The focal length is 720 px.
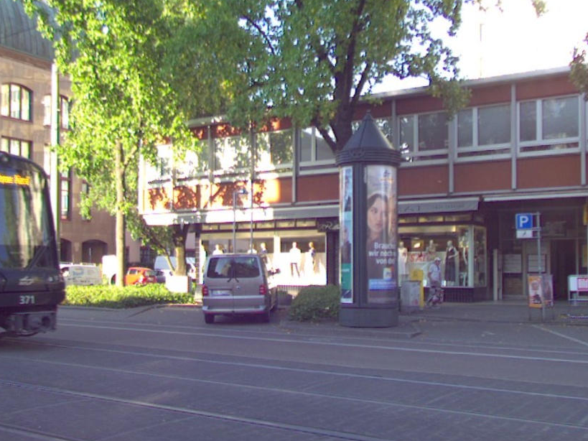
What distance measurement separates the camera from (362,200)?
18044 millimetres

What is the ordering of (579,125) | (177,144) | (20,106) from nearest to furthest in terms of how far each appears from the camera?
(579,125), (177,144), (20,106)

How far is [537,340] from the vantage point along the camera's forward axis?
16223mm

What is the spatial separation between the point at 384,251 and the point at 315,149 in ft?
41.7

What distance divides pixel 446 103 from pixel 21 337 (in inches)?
759

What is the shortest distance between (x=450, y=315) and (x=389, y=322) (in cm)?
534

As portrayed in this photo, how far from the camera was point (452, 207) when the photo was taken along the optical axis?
88.6 ft

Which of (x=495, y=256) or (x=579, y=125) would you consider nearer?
(x=579, y=125)

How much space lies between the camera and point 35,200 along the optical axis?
1354 cm

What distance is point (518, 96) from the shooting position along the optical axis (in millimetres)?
25706

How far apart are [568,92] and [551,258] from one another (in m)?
8.22

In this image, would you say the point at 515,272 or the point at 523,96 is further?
the point at 515,272

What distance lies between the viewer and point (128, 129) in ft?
92.2

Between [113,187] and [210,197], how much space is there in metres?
4.67

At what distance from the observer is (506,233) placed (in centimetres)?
3255

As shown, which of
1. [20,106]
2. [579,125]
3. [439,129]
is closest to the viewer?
[579,125]

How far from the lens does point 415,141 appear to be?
27744 millimetres

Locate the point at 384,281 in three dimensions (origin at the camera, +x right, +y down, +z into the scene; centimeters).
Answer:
(223, 150, 1794)

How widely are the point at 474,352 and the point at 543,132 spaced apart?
1351cm

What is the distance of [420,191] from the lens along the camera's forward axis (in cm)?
2740

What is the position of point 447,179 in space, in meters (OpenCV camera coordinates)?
(5.65, -1.46, 26.90)

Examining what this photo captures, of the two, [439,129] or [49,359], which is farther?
[439,129]

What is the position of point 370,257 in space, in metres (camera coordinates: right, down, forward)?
(1.89, 0.90, 17.89)
